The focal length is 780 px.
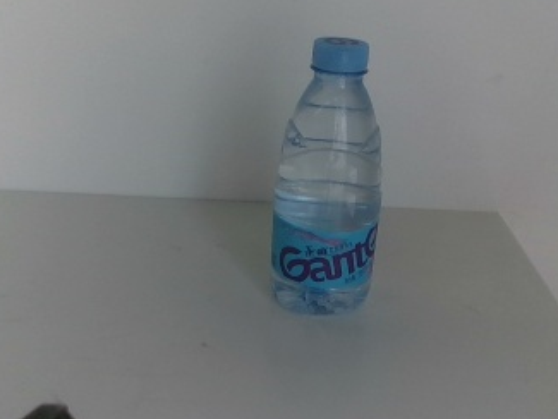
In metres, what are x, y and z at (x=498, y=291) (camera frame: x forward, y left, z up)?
(0.559, -0.158, -0.059)

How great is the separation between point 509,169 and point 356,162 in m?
0.247

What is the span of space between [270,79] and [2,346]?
29.8 centimetres

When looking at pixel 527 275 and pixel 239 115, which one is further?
pixel 239 115

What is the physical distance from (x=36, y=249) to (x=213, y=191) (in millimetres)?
165

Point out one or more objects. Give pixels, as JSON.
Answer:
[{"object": "clear blue-capped water bottle", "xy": [330, 181]}]

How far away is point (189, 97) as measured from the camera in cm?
62.6

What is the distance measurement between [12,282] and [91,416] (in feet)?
0.499

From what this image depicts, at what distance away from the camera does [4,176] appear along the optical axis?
0.644m

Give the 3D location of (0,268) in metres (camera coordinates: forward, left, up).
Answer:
(0.527, 0.189, -0.040)

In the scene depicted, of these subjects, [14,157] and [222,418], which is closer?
[222,418]

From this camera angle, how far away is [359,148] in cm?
47.6

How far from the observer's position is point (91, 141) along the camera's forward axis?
0.636 meters

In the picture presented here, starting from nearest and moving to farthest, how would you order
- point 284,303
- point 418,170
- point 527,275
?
1. point 284,303
2. point 527,275
3. point 418,170

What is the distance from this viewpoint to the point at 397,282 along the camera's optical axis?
55.9 cm

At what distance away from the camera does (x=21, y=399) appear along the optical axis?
0.402m

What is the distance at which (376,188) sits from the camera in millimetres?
491

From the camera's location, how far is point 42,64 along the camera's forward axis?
0.608m
